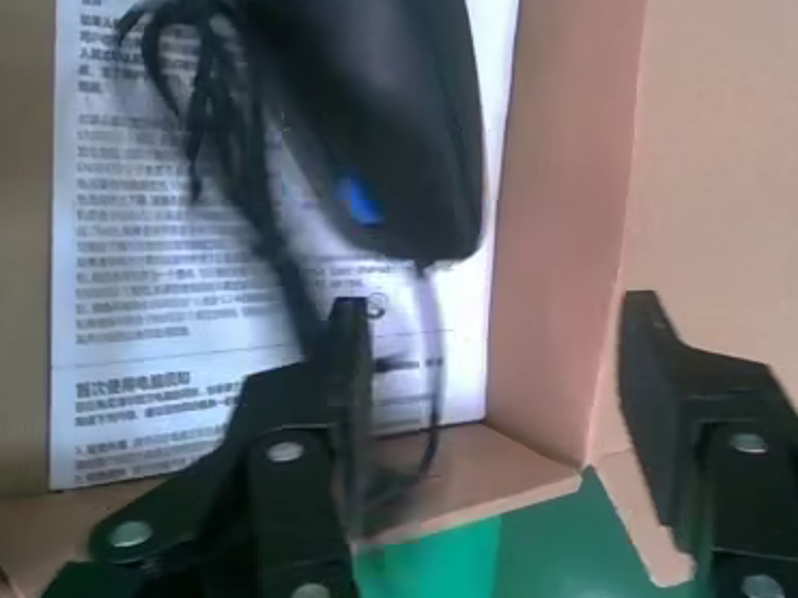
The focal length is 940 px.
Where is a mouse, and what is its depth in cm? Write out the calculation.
Pixel: (358, 3)
Endpoints: (260, 70), (470, 32)
Apparent size = √((470 − 260)² + (70 − 32)²) = 213 px
Physical size ≈ 5.3 cm
Depth = focal length × physical size / apparent size = 940 × 5.3 / 213 = 23.4 cm
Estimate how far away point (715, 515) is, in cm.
10.6
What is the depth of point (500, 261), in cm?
32.2
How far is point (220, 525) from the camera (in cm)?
11.3
